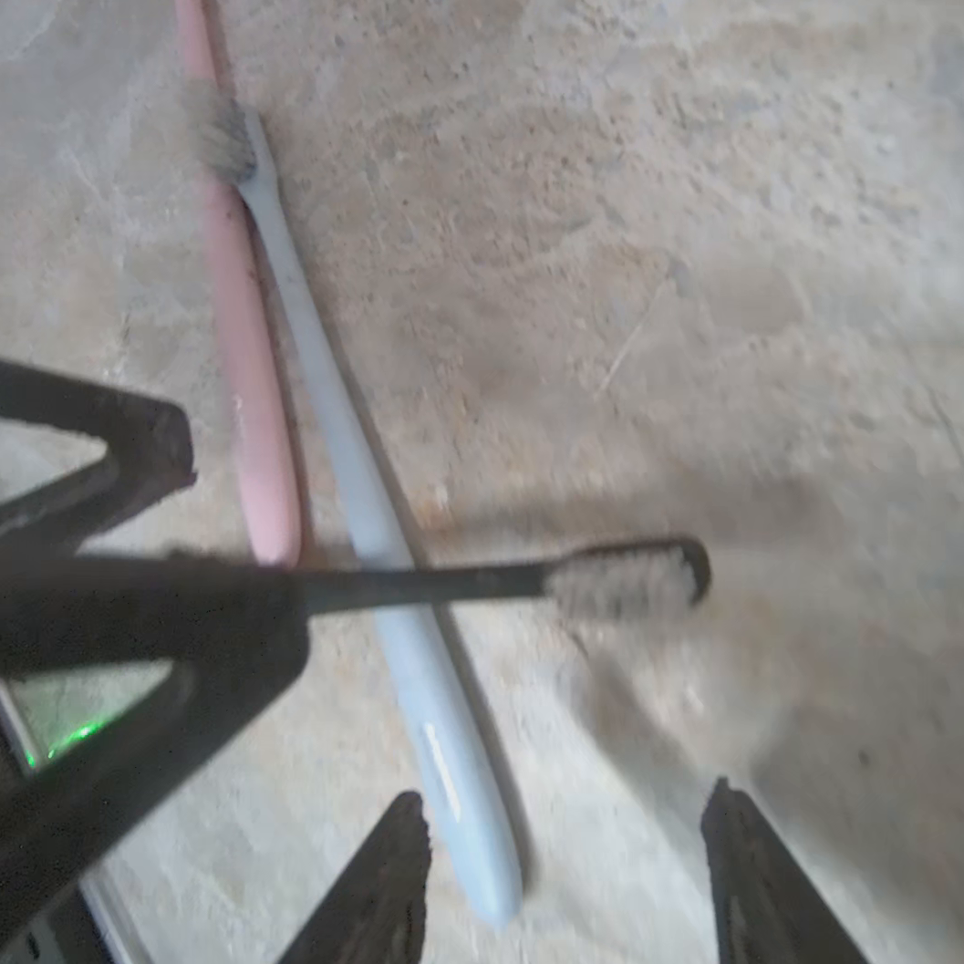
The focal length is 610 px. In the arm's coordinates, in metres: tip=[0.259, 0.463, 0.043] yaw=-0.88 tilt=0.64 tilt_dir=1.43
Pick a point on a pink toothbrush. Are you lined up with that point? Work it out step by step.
Pink toothbrush: pixel (240, 316)
Going straight down, the gripper lands at: (632, 750)
Gap right in the picture: about -0.105 m
Gap up in the picture: about 0.086 m
Picture right, in the arm's axes = (cos(yaw), sin(yaw)) = (cos(-0.88), sin(-0.88)) = (0.637, -0.771)
Picture up, in the arm's axes = (-sin(yaw), cos(yaw)) = (0.771, 0.637)
Move = gap right * picture right + gap up * picture up = -0.105 * (0.637, -0.771) + 0.086 * (0.771, 0.637) = (-0.001, 0.136) m
New position = tip + move = (0.259, 0.463) + (-0.001, 0.136) = (0.258, 0.599) m
Length of the move = sqrt((-0.001)^2 + 0.136^2) = 0.136 m
Lined up (within 0.02 m)? 0.136 >= 0.02, so no
